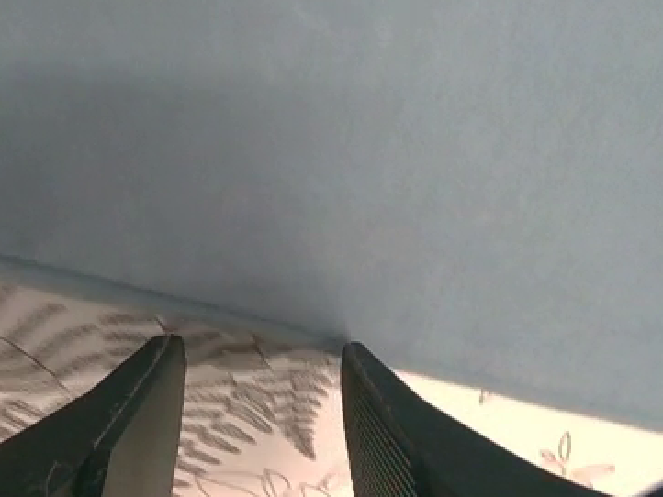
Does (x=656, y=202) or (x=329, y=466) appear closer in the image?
(x=656, y=202)

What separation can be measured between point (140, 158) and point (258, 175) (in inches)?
0.86

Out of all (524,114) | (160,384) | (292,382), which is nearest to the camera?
(160,384)

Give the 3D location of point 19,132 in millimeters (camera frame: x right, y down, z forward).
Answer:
(-55, -20, 122)

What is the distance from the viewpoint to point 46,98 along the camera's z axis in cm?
12.0

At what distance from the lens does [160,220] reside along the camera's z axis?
0.14 meters

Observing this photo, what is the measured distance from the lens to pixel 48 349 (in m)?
0.14

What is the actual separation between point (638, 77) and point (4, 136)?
0.12 meters

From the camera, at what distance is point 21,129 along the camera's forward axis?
0.12 meters

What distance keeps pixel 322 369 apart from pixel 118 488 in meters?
0.08

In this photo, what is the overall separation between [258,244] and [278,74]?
0.03 metres

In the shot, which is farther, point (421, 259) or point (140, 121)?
point (421, 259)

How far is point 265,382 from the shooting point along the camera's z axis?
160mm

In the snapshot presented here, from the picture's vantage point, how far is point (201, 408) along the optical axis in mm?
160

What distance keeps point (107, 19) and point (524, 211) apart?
0.289 feet

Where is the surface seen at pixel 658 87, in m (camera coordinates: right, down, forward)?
(0.061, -0.030, 0.141)

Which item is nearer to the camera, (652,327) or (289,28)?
(289,28)

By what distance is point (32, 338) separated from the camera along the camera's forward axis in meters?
0.14

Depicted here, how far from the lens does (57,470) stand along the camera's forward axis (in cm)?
7.8

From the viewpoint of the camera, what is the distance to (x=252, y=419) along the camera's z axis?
0.540ft

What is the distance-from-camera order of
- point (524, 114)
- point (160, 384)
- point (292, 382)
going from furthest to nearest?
point (292, 382) > point (524, 114) > point (160, 384)

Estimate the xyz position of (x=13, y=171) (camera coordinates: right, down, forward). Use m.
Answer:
(-0.057, -0.014, 0.125)
